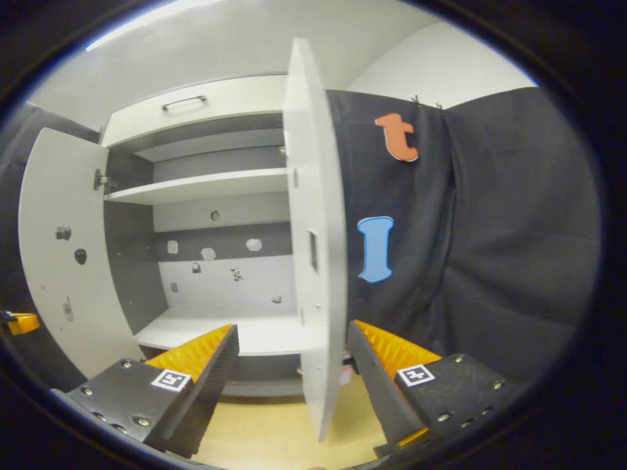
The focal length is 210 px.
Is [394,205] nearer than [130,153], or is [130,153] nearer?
[130,153]

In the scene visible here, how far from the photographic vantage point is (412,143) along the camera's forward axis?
26.44 inches

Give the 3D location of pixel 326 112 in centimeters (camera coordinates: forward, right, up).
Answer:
(13.5, 1.3, 10.5)

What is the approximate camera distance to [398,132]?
26.16 inches

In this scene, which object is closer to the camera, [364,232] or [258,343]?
[258,343]

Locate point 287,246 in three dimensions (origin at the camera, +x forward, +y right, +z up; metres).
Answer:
(0.632, -0.078, -0.039)

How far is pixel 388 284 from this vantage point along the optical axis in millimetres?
742

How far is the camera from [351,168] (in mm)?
682

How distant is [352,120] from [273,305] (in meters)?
0.803

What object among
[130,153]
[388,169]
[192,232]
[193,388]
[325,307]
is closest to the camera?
[193,388]

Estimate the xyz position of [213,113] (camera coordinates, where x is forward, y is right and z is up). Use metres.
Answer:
(0.328, -0.194, 0.285)

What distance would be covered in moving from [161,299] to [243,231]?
414 mm

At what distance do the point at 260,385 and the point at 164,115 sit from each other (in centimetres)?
92.5

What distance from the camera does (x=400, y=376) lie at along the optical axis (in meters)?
0.066

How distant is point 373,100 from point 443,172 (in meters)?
0.422

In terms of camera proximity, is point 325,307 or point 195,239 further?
point 195,239

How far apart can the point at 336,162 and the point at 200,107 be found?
0.405 meters

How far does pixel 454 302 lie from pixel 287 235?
0.694m

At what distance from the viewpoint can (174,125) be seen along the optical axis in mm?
321

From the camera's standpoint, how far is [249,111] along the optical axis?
34.4cm

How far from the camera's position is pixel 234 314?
59.8 cm

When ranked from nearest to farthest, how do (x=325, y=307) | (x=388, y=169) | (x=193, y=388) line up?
(x=193, y=388) → (x=325, y=307) → (x=388, y=169)

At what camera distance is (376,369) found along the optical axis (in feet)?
0.266
